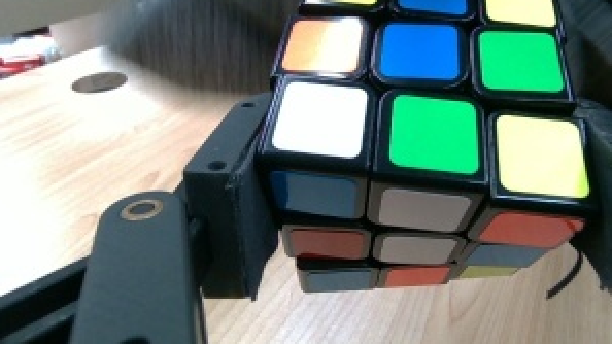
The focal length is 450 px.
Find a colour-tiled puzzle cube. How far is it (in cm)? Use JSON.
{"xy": [421, 153], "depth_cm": 7.9}
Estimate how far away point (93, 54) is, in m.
0.500
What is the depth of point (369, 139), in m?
0.080
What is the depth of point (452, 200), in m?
0.079
